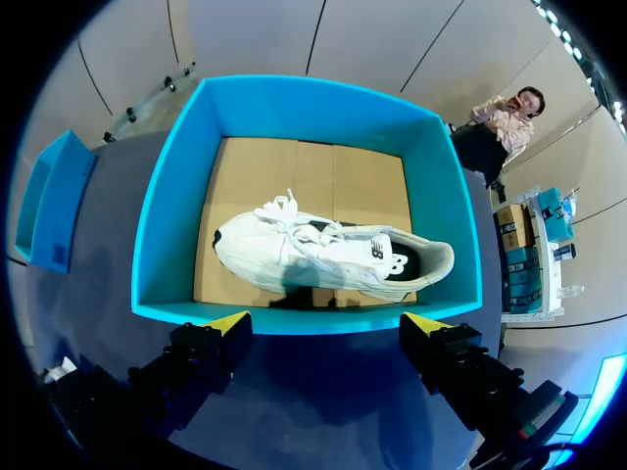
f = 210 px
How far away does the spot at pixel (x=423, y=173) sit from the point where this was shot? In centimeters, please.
31.6 centimeters.
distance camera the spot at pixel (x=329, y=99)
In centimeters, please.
25.0 centimeters.
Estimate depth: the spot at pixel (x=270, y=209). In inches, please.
8.8 inches.
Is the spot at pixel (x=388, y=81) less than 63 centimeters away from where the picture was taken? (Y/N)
N.
